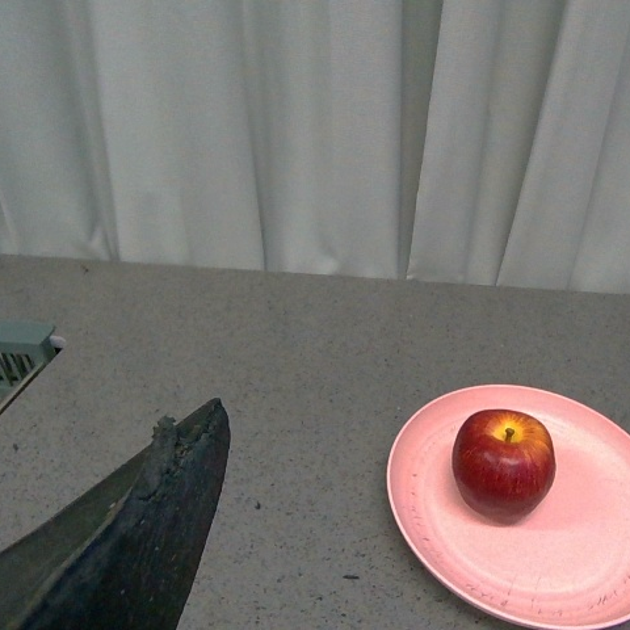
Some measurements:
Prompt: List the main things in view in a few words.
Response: Apple, pink plate, green basket edge, grey table, curtain, gripper finger

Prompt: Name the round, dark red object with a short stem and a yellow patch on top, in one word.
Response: Apple

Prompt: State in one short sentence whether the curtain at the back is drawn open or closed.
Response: The curtain is drawn closed across the background.

Prompt: Right or left: which way to slide the gripper toward the apple located at column 503, row 462?
Response: right

Prompt: How far is the plate located at column 607, row 538 from where the picture was taken?
Response: around 39.7 centimeters

